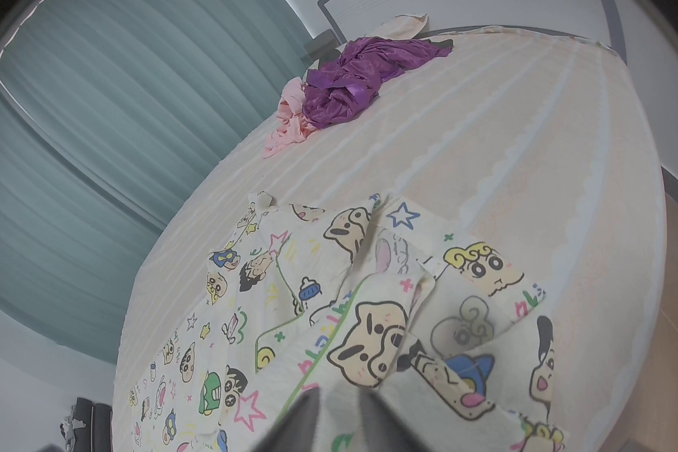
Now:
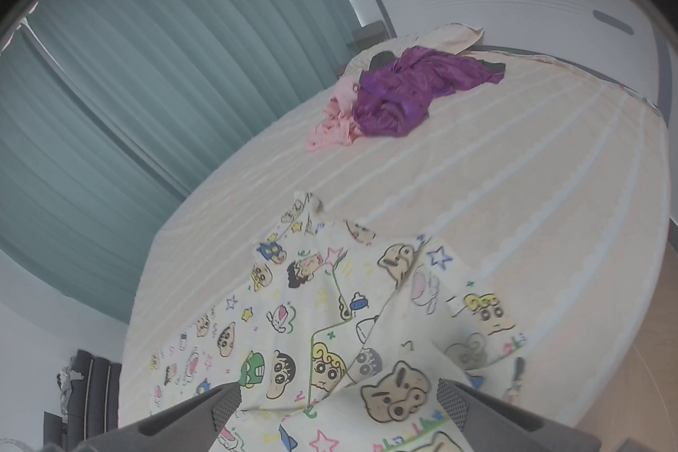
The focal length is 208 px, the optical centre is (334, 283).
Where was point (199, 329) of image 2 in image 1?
[165, 356]
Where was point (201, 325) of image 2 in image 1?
[167, 351]
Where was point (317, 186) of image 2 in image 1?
[271, 185]
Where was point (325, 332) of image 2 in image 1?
[272, 334]
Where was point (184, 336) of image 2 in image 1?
[153, 365]
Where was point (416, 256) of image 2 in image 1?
[373, 220]
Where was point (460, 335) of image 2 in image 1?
[449, 305]
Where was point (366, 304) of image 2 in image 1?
[318, 290]
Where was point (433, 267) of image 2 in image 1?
[397, 229]
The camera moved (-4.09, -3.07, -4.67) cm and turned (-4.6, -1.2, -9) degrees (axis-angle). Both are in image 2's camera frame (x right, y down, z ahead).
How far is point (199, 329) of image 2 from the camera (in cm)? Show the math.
Match in image 1: (165, 356)
Lens distortion: too large to triangulate
Depth ≈ 33.9 cm
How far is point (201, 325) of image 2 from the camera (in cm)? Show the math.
Match in image 1: (167, 351)
Lens distortion: too large to triangulate
Depth ≈ 33.8 cm
